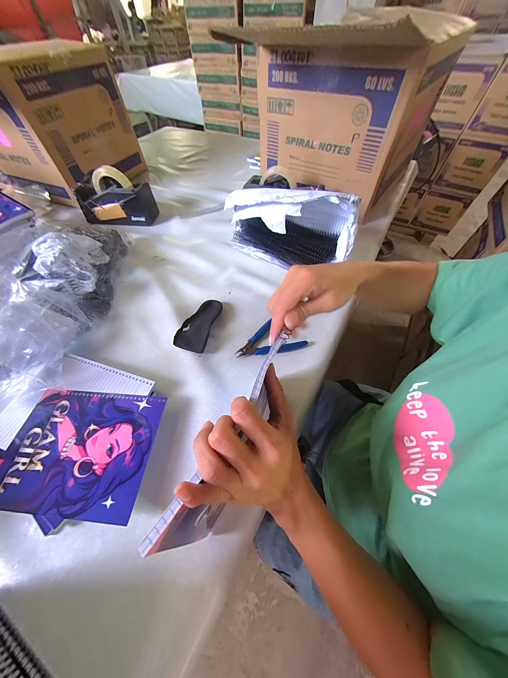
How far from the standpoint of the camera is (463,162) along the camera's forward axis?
1.341m

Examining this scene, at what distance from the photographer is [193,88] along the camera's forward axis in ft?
6.212

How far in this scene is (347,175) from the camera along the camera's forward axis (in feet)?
1.738

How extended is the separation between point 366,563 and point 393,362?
113.1 centimetres

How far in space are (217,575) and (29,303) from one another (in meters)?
0.474

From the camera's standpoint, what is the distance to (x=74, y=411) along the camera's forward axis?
31.9 cm

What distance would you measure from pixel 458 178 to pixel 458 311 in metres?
1.810

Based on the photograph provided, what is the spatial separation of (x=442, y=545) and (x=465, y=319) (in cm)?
22.2

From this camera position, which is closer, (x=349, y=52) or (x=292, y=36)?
(x=349, y=52)

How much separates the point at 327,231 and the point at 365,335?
3.108ft

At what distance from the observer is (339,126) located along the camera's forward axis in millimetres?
468

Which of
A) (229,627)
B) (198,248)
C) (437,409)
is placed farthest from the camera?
(229,627)

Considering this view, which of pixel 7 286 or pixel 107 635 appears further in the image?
pixel 7 286

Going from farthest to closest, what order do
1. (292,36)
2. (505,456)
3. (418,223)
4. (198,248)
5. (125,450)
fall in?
(418,223) > (292,36) > (198,248) > (125,450) > (505,456)

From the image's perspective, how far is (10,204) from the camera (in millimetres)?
487

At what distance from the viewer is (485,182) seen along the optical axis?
1348 millimetres

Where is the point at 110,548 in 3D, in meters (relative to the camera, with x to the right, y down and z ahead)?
(-0.165, 0.240, 0.253)

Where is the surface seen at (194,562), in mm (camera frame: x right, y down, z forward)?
(-66, 244, 241)

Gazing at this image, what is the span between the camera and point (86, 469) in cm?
27.5

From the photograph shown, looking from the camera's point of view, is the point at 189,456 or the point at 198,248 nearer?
the point at 189,456

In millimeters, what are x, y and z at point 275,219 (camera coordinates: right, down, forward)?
(43, -245, 448)

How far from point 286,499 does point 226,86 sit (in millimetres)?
2164

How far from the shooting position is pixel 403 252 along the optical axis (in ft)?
5.692
